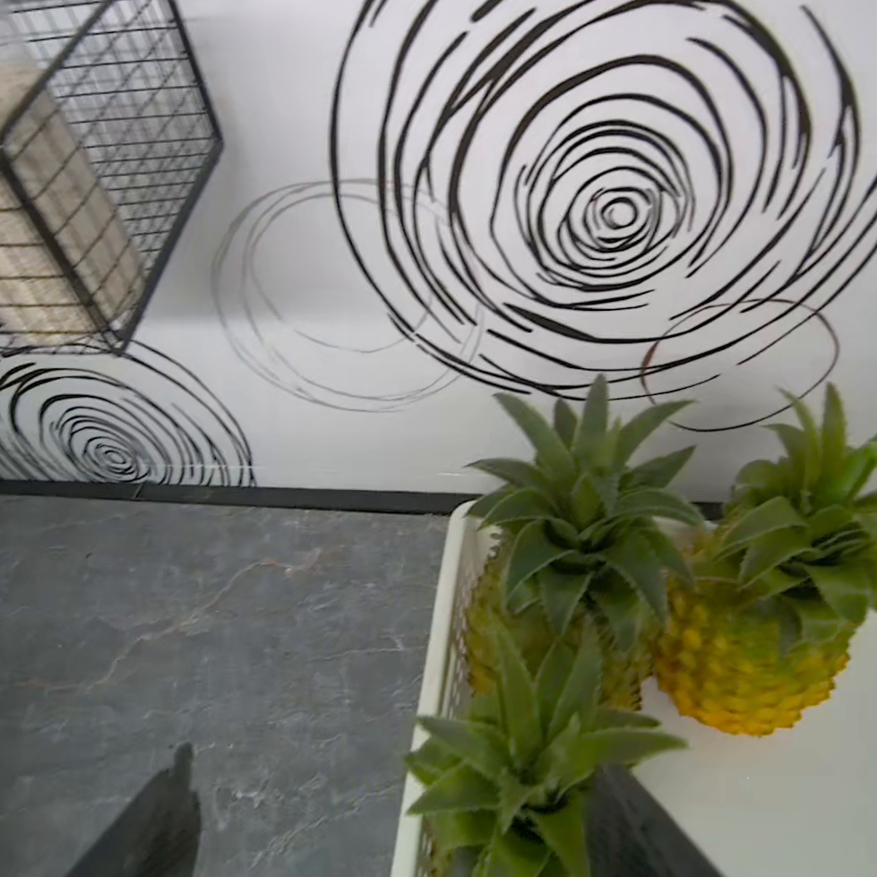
Operator: Is the robot's tool lined up with the pineapple at (580, 563), allowing 1.8 in of error?
Robot: No
Operator: How far forward is the pineapple at (580, 563), measured from the fingertips along where the gripper points?
Robot: 6.1 in
